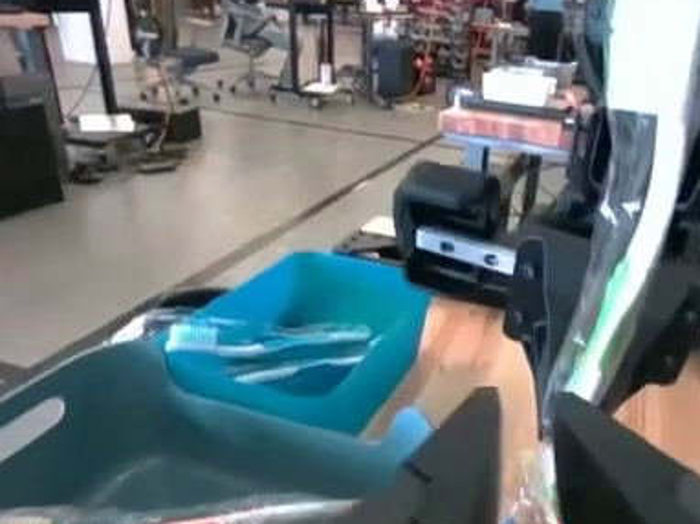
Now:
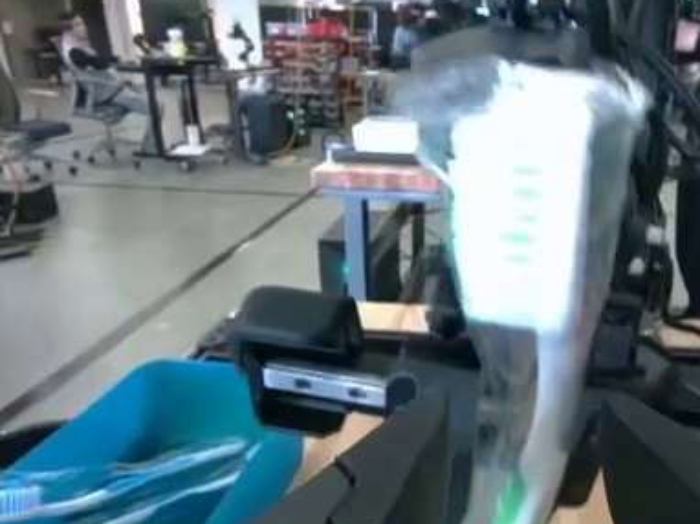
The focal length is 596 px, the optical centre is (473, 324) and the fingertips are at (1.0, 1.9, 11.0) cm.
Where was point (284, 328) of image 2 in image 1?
[443, 190]
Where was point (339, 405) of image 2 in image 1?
[473, 272]
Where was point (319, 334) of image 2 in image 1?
[470, 200]
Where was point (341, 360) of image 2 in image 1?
[481, 231]
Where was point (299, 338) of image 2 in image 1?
[453, 201]
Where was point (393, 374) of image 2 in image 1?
[523, 240]
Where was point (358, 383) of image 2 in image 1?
[493, 251]
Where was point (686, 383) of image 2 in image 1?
out of view
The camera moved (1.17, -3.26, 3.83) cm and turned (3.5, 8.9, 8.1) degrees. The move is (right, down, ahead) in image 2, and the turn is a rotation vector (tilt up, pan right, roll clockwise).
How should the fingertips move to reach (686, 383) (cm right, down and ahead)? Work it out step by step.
Match in image 1: out of view, so can't triangulate
Estimated depth ≈ 20.8 cm
Right of the camera = (x − centre x) × depth / focal length = (686 − 473) × 20.8 / 596 = 7.4 cm
Down from the camera = (y − centre y) × depth / focal length = (383 − 324) × 20.8 / 596 = 2.1 cm
Offset = (right, down, depth) − fingertips = (7.4, 2.1, 20.8) − (1.0, 1.9, 11.0) = (6.4, 0.2, 9.8) cm
If I closed now, would that point be between the fingertips? no
